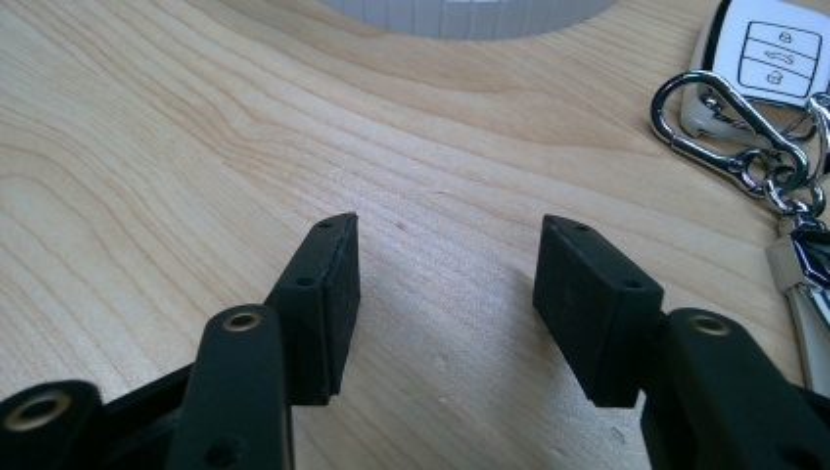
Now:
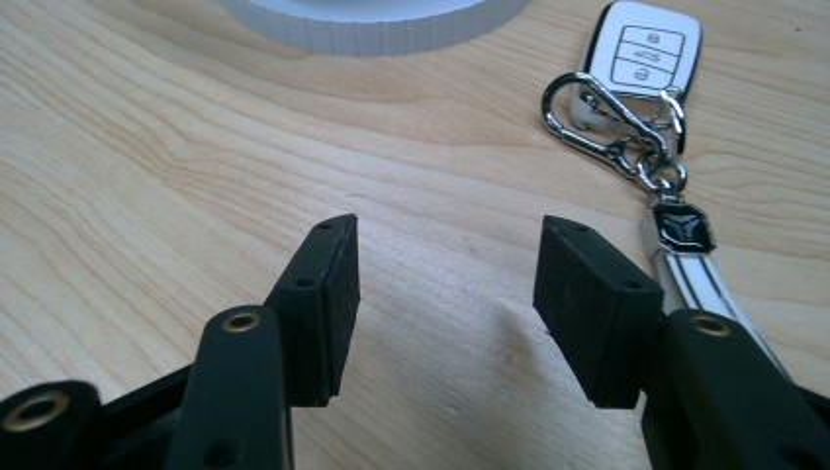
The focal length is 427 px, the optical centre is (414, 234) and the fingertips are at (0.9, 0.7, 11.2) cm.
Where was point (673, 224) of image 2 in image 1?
[818, 255]
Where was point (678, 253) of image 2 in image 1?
[825, 289]
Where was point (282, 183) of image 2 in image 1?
[357, 172]
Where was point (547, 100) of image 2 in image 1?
[659, 101]
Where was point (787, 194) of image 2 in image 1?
out of view
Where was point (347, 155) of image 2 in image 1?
[430, 147]
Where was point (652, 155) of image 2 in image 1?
[785, 172]
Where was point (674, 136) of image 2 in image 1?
[822, 151]
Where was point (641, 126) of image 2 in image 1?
[777, 137]
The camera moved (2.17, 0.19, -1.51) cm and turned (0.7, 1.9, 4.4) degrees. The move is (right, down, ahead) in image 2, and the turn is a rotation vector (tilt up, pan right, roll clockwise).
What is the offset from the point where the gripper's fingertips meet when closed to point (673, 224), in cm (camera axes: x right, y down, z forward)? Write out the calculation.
In image 1: (818, 255)
Lens distortion: small
Without the rotation = (818, 255) rotated by (-0.7, -1.9, -4.4) degrees = (793, 230)
Parallax in x = 793 - 673 = 120 px
Pixels from centre = 793 - 414 = 379 px
Depth = (focal length * move right - pixels from centre * move ahead) / parallax = (427 * 2.17 - 379 * (-1.51)) / 120 = (926.59 - (-572.29)) / 120 = 1498.88 / 120 = 12.5 cm
Right of the camera = (x - centre x) * depth / focal length = (673 - 414) * 12.5 / 427 = 7.6 cm
Down from the camera = (y - centre y) * depth / focal length = (224 - 234) * 12.5 / 427 = -0.3 cm
From the fingertips = (right, down, depth) - fingertips = (7.6, -0.3, 12.5) - (0.9, 0.7, 11.2) = (6.7, -1.0, 1.3) cm
Between the fingers? no
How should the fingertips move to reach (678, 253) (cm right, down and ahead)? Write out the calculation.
In image 1: (825, 289)
Lens distortion: small
Without the rotation = (825, 289) rotated by (-0.7, -1.9, -4.4) degrees = (802, 262)
Parallax in x = 802 - 678 = 124 px
Pixels from centre = 802 - 414 = 388 px
Depth = (focal length * move right - pixels from centre * move ahead) / parallax = (427 * 2.17 - 388 * (-1.51)) / 124 = (926.59 - (-585.88)) / 124 = 1512.47 / 124 = 12.2 cm
Right of the camera = (x - centre x) * depth / focal length = (678 - 414) * 12.2 / 427 = 7.5 cm
Down from the camera = (y - centre y) * depth / focal length = (253 - 234) * 12.2 / 427 = 0.5 cm
From the fingertips = (right, down, depth) - fingertips = (7.5, 0.5, 12.2) - (0.9, 0.7, 11.2) = (6.6, -0.2, 1.0) cm
Between the fingers? no
